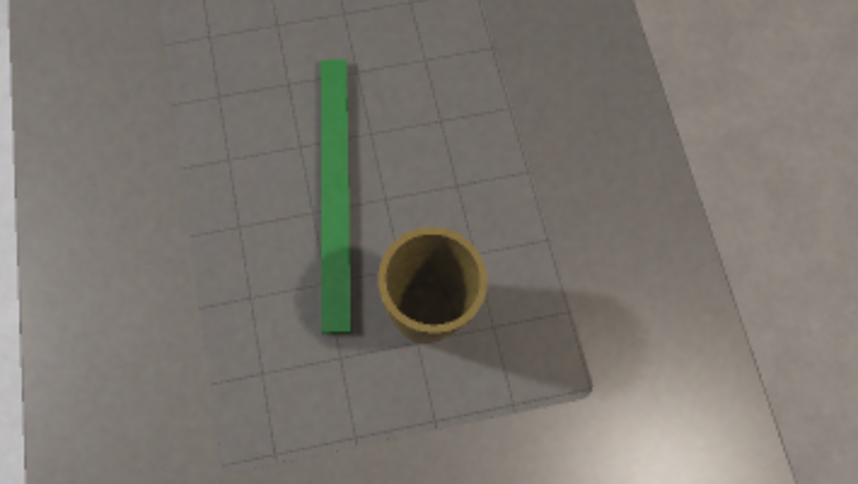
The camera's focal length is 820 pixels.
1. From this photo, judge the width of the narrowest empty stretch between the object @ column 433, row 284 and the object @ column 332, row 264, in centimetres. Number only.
3
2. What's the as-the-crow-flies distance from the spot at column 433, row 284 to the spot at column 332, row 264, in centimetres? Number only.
8
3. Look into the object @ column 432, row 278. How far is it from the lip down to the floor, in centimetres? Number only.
9
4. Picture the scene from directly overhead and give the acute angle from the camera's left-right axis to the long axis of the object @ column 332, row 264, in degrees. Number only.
87
